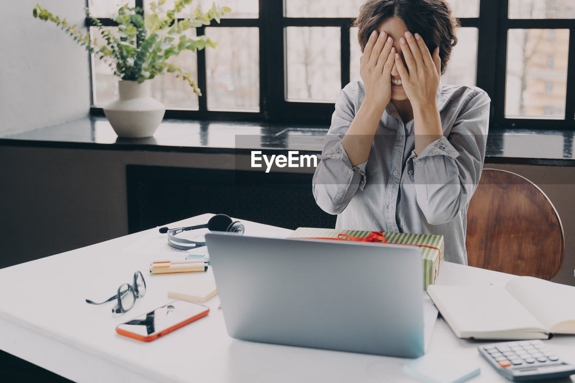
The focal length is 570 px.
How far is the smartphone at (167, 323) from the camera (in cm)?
87.5
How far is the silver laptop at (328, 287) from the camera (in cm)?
74.2
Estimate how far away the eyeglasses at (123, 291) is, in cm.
95.3
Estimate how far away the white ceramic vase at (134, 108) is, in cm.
226.0
